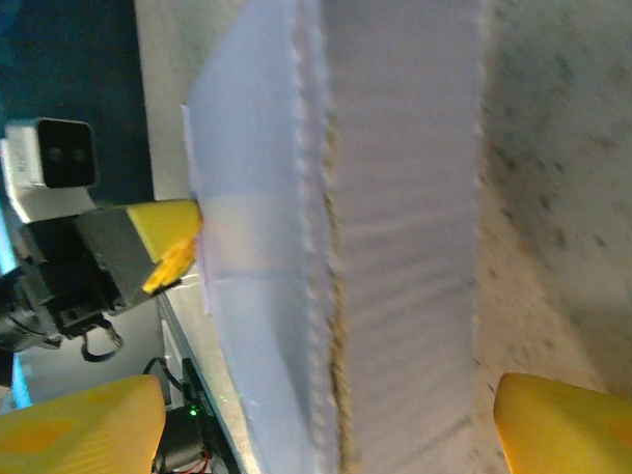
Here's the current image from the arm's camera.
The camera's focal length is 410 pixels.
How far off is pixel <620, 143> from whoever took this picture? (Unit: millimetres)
75 mm
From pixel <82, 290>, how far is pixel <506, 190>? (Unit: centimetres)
24.2 cm
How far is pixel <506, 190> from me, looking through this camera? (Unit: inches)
3.8 in
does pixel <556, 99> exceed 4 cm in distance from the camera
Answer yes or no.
Yes
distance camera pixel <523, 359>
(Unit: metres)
0.100 m
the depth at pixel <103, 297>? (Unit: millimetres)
248 mm
